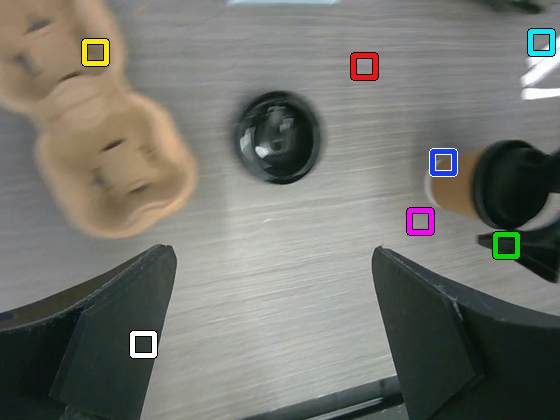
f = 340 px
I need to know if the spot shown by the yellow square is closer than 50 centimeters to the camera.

yes

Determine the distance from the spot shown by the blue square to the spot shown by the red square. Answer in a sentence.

Taking depth into account, the spot shown by the blue square and the spot shown by the red square are 14.0 centimeters apart.

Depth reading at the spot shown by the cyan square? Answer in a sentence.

From where the picture was taken, the spot shown by the cyan square is about 44.2 centimeters away.

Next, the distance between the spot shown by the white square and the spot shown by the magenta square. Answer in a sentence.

The vector from the spot shown by the white square to the spot shown by the magenta square has a length of 37.2 centimeters.

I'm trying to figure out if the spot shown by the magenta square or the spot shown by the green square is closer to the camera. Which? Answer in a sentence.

Measured from the camera, the closer of the spot shown by the magenta square and the spot shown by the green square is the spot shown by the green square.

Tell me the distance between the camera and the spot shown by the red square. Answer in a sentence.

From the viewpoint of this photo, the spot shown by the red square is 37.6 centimeters away.

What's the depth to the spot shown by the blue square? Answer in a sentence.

From the lens, the spot shown by the blue square is about 39.0 centimeters away.

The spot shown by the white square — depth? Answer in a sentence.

The camera's distance to the spot shown by the white square comes out to 11.5 centimeters.

